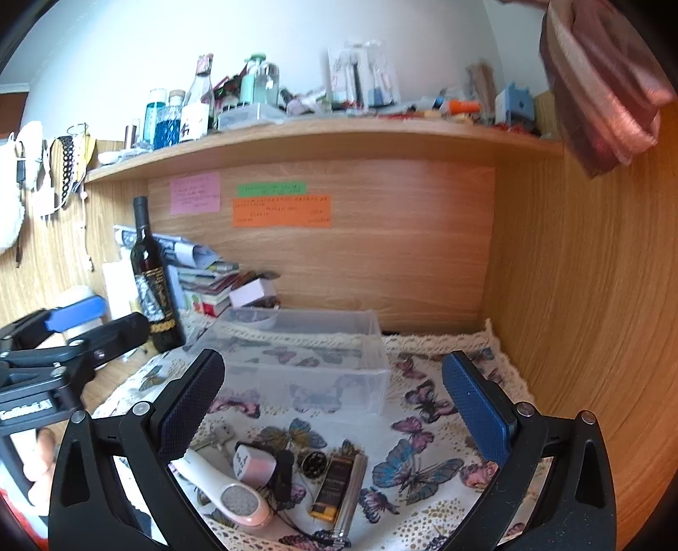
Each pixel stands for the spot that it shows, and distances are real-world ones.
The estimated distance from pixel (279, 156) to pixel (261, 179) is 9.5 cm.
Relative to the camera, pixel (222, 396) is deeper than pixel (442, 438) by 6.2 cm.
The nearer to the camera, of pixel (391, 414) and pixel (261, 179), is pixel (391, 414).
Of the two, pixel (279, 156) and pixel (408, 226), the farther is pixel (408, 226).
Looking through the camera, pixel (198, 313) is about 44.9 cm away.
